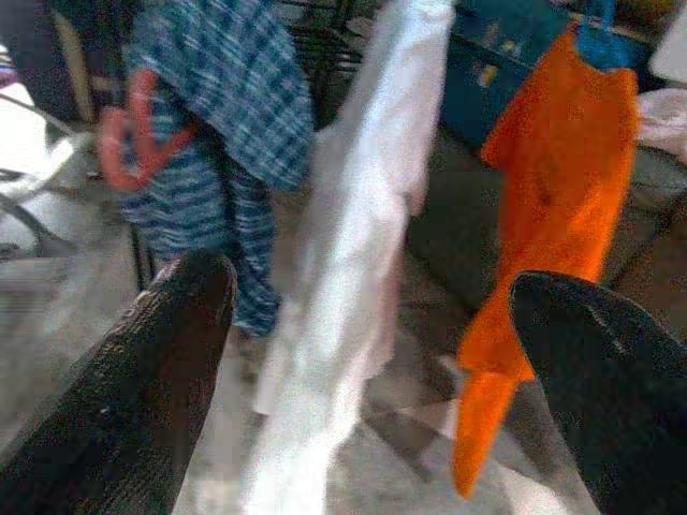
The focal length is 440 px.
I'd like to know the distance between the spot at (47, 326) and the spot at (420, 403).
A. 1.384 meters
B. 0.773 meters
B

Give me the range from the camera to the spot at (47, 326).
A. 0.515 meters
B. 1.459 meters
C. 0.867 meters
C

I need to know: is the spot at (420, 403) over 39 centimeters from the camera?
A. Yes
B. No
A

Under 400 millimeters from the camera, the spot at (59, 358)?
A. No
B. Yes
A

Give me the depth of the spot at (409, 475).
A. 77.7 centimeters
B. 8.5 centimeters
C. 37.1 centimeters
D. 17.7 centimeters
A

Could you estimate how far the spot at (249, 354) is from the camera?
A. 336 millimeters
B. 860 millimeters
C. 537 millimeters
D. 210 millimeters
B

